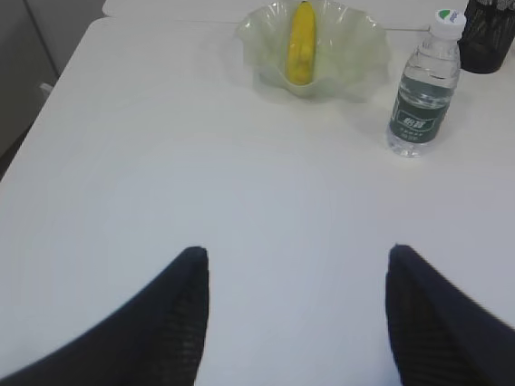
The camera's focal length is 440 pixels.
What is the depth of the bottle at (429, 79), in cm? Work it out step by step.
Actual span ≈ 17.8 cm
Edges: (401, 155), (455, 10)
Apparent span = √((455 − 401)² + (155 − 10)²) = 155 px
Depth = focal length × actual span / apparent span = 440 × 17.8 / 155 = 50.5 cm
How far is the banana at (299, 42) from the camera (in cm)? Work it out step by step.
Actual span ≈ 3.8 cm
Edges: (289, 41), (315, 44)
Apparent span = √((315 − 289)² + (44 − 41)²) = 26 px
Depth = focal length × actual span / apparent span = 440 × 3.8 / 26 = 64.3 cm
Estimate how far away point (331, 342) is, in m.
0.394
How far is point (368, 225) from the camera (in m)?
0.481
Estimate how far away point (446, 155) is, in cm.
56.0
